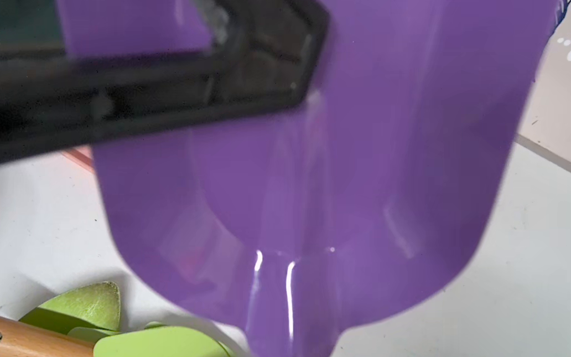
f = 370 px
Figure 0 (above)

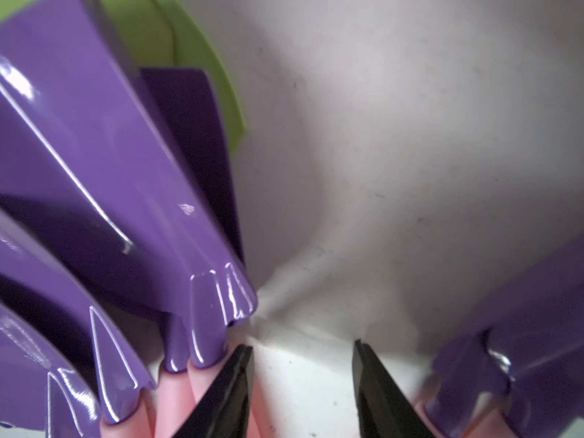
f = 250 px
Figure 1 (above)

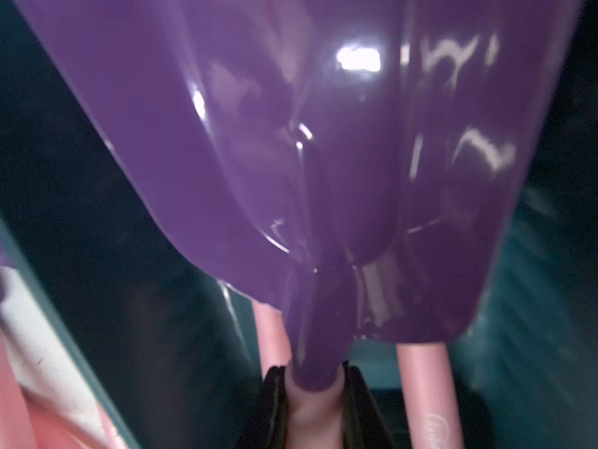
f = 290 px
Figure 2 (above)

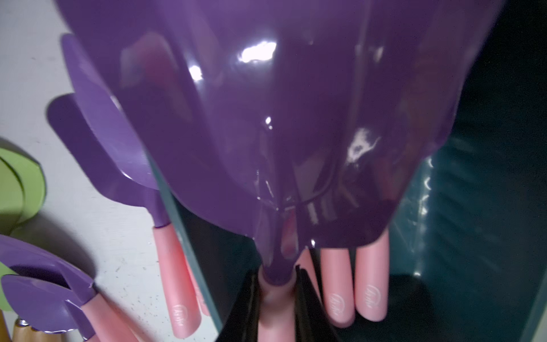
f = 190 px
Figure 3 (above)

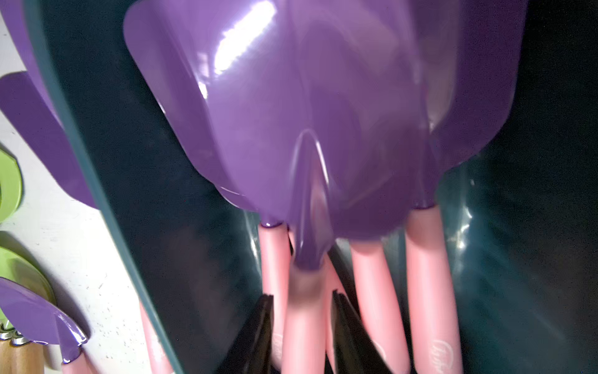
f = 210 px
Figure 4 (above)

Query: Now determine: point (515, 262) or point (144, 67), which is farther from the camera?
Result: Farther: point (515, 262)
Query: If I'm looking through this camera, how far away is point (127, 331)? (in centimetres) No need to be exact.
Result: I'd estimate 21 cm.
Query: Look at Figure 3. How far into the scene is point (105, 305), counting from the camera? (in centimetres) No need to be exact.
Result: Looks like 22 cm.
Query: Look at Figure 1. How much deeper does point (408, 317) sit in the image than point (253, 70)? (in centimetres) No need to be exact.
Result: It's 2 cm deeper.
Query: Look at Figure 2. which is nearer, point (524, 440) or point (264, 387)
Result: Point (264, 387), it seems.
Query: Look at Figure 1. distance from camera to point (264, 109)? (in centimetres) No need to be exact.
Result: It's 8 cm away.
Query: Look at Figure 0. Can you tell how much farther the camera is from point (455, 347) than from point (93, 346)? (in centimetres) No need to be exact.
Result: About 8 cm further away.
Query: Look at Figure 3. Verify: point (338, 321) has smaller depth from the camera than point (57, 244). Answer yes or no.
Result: yes
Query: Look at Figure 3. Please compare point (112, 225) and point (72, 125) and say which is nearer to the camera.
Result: Point (72, 125) is the nearer one.
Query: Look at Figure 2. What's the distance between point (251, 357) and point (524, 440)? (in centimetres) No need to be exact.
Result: 14 cm
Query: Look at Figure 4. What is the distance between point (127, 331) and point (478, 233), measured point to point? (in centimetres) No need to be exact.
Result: 30 cm or so.
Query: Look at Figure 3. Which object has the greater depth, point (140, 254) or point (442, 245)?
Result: Point (140, 254), I'd say.
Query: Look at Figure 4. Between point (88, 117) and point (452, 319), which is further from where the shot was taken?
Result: Farther: point (452, 319)
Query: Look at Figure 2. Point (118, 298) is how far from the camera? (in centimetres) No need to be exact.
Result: Maybe 10 cm.
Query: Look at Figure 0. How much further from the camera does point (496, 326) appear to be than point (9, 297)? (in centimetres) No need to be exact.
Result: 8 cm more distance.
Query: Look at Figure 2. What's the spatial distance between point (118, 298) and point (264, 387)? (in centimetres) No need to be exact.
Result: Around 6 cm, point to point.
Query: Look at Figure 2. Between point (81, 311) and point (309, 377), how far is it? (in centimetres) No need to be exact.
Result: It's about 7 cm.
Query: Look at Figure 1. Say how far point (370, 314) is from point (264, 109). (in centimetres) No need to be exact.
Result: 8 cm
